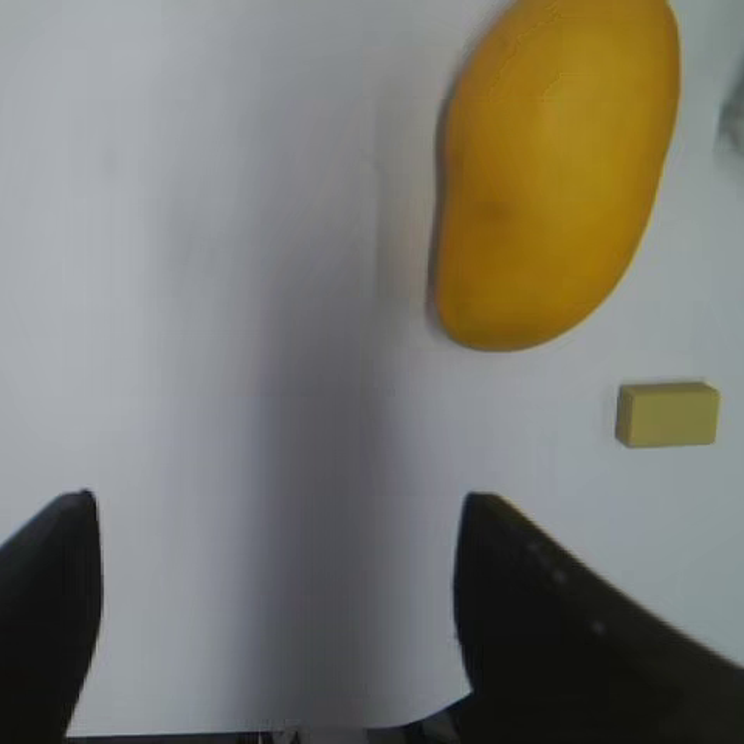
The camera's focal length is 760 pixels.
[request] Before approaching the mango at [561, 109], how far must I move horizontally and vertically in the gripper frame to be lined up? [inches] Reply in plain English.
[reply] The alignment correction needed for the mango at [561, 109] in the end effector's frame is 3.0 inches right and 2.4 inches up.
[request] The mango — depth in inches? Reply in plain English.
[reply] From the lens, the mango is about 8.1 inches away.
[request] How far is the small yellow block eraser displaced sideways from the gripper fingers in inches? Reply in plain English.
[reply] The lateral offset of the small yellow block eraser from the gripper fingertips is 5.7 inches right.
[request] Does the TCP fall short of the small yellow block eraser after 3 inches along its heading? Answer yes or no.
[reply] yes
